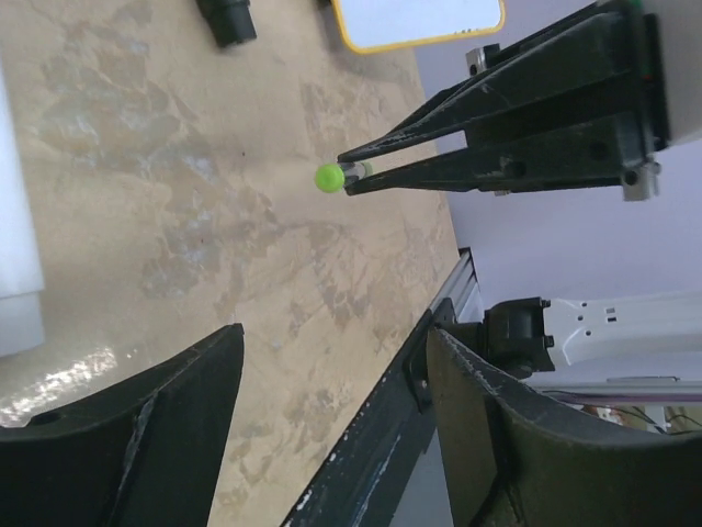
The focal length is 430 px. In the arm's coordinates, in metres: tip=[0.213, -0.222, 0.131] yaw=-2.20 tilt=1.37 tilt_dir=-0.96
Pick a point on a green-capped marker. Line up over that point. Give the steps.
Green-capped marker: pixel (330, 178)
Spot straight below the gripper: (126, 361)
Offset right in the image ≈ -0.013 m (measured in the arm's xy plane; from this camera angle, the point appears right of the landing spot)
Offset up in the image ≈ 0.055 m
Image right, in the arm's axes = (cos(yaw), sin(yaw)) = (cos(-2.20), sin(-2.20)) = (-0.589, -0.808)
Image up, in the arm's axes = (-sin(yaw), cos(yaw)) = (0.808, -0.589)
Move = offset right × image right + offset up × image up = -0.013 × (-0.589, -0.808) + 0.055 × (0.808, -0.589) = (0.052, -0.022) m
Goal = tip + move = (0.213, -0.222) + (0.052, -0.022) = (0.265, -0.244) m
Distance to move = √(0.052² + (-0.022)²) = 0.056 m
Lined up before the move (within 0.02 m)? 0.056 ≥ 0.02, so no
